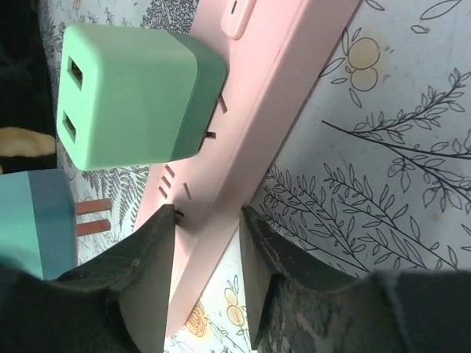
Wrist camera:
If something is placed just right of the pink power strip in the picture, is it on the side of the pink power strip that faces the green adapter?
no
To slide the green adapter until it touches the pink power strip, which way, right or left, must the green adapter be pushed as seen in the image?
right
